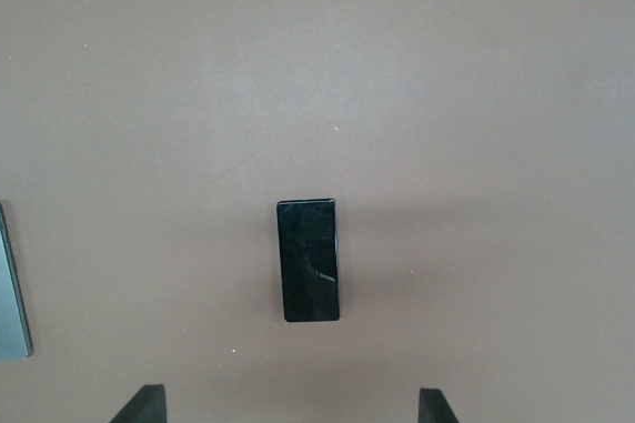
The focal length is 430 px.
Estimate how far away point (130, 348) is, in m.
0.573
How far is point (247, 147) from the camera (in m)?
0.521
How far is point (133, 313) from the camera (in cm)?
56.3
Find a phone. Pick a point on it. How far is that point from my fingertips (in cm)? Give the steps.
Where the fingertips would meet: at (296, 397), depth ~ 16.4 cm
Phone: at (305, 222), depth ~ 52.7 cm
Forward = object depth - fingertip depth = 52.7 - 16.4 = 36.3 cm
Right of the fingertips ~ -1.2 cm
Down from the fingertips ~ -8.3 cm
Straight-line distance = sqrt(forward**2 + right**2 + down**2) = sqrt(36.3**2 + (-1.2)**2 + (-8.3)**2) = 37.3 cm
